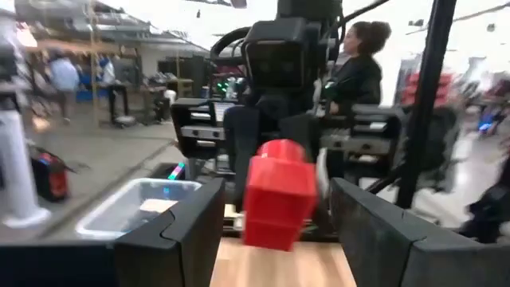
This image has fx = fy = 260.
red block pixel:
x=276, y=194
